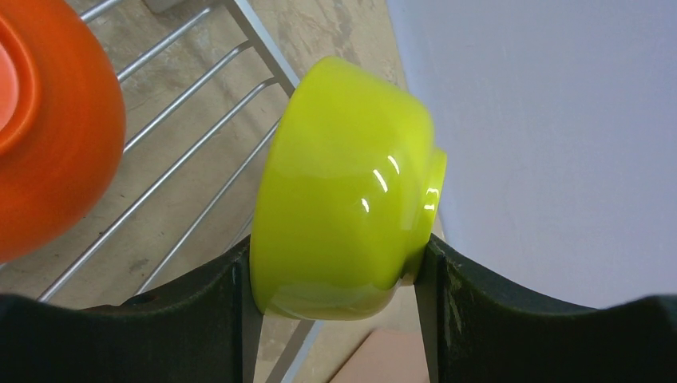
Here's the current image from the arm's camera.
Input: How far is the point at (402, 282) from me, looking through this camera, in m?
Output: Around 0.123 m.
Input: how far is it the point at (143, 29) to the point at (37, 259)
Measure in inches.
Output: My estimate is 5.2 in.
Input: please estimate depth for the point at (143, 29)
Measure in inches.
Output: 7.7 in or so.
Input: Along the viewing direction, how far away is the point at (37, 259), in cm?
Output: Depth: 16.5 cm.
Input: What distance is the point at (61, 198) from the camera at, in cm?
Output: Close to 10.6 cm.
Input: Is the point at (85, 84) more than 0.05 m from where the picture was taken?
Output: Yes
